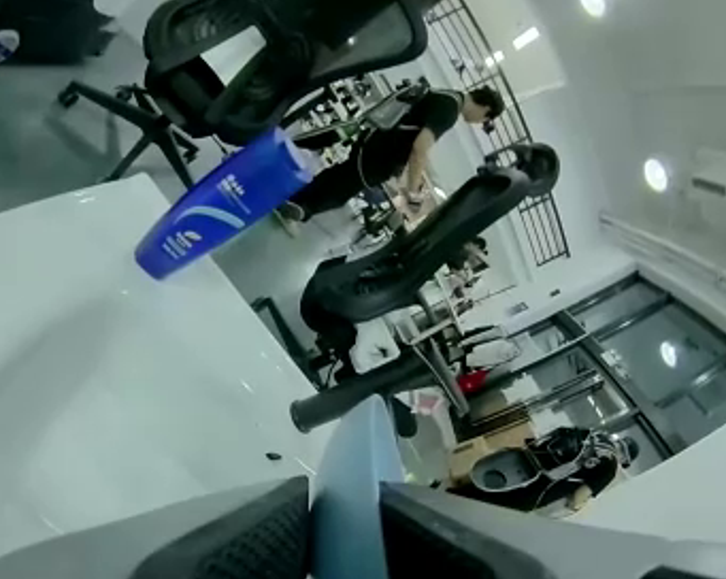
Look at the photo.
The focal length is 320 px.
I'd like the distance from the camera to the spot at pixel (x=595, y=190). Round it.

~544 centimeters

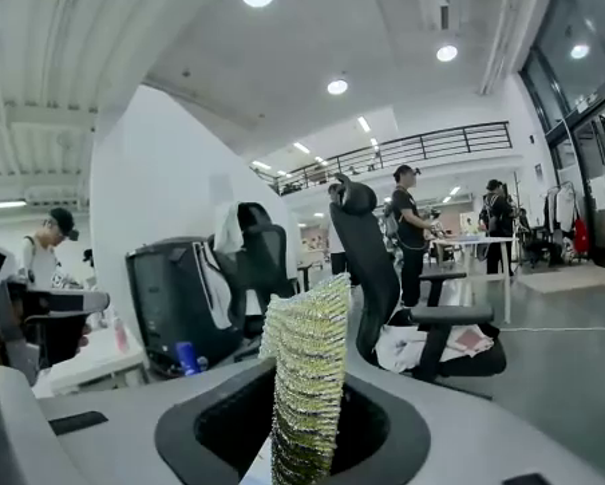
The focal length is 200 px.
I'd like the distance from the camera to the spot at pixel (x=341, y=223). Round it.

~71 centimeters

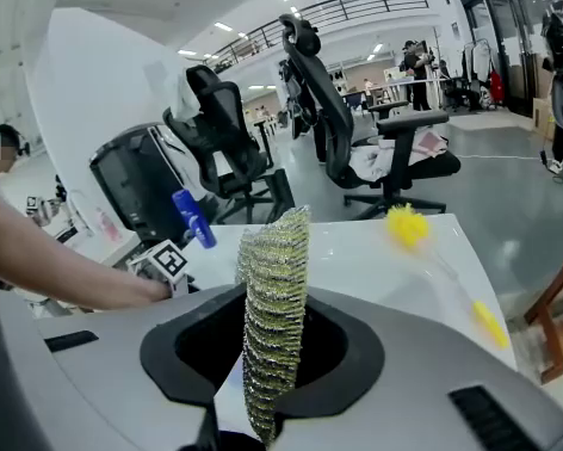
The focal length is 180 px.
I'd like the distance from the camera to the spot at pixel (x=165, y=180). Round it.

~123 centimeters

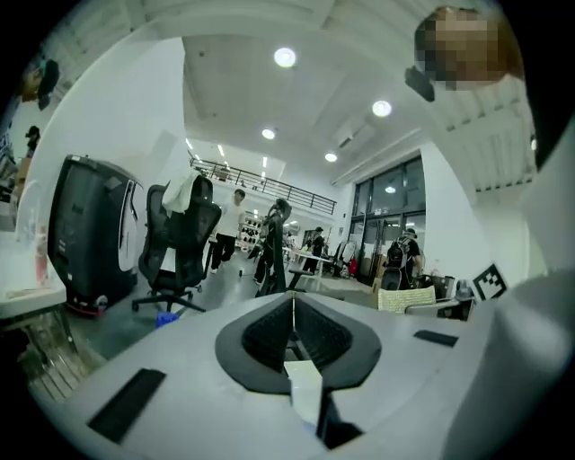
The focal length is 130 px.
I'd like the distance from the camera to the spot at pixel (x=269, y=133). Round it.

~481 centimeters

